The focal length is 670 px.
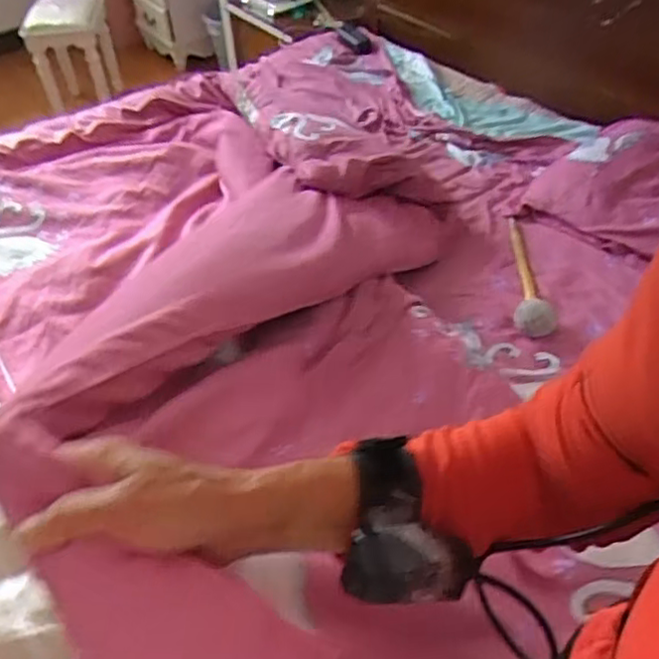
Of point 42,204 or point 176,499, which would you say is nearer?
point 176,499

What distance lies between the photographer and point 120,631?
322 millimetres

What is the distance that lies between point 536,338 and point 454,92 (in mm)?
1296

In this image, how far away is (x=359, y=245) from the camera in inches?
52.48

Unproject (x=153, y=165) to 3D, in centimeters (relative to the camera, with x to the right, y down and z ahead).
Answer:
(-44.6, -41.6, 170.3)

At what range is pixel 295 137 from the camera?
1594 millimetres

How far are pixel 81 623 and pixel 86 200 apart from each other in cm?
144.6

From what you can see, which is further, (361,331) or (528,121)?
(528,121)

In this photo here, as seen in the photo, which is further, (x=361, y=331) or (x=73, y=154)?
(x=73, y=154)

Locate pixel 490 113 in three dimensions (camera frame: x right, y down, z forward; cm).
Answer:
(50.6, -67.7, 210.7)

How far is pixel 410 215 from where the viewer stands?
1.495 metres

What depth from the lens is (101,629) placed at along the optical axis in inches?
12.69

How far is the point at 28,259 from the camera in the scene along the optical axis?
142.0 cm

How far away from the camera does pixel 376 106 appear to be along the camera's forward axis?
2.138 m

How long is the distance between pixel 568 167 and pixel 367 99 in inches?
30.06

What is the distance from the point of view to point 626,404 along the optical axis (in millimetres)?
319

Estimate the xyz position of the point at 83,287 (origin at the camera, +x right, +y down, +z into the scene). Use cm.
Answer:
(-49.1, -8.4, 134.4)

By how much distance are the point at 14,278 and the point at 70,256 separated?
119 millimetres

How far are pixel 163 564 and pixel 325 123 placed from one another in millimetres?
1424

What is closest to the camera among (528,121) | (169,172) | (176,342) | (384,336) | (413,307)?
(176,342)

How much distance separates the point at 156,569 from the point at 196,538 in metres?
0.024

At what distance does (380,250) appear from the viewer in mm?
1370

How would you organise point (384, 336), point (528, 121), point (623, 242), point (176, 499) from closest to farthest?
point (176, 499)
point (384, 336)
point (623, 242)
point (528, 121)
